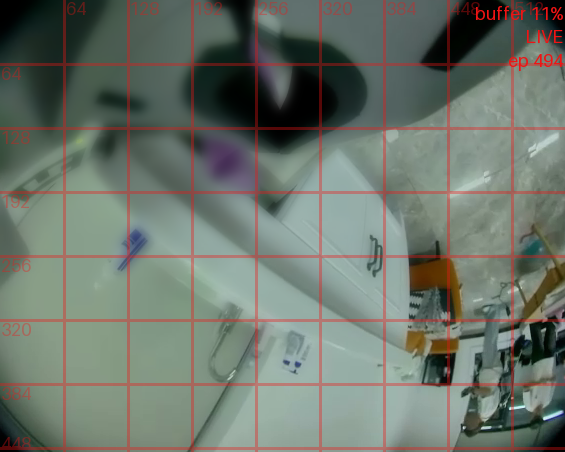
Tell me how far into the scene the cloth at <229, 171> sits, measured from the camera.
Estimated at 14.2 cm.
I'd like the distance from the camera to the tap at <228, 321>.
The tap at <228, 321> sits about 46.8 cm away.
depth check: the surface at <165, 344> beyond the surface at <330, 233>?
yes
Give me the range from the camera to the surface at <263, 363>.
I'd say 53.6 cm.
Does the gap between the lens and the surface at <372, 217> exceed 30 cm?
yes
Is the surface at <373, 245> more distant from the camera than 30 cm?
yes
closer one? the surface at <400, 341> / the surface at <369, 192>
The surface at <400, 341> is closest.
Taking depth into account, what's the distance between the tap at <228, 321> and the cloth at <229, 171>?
Best guess: 53.1 cm.
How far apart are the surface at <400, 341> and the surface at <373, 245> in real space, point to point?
Around 35.0 cm, point to point.
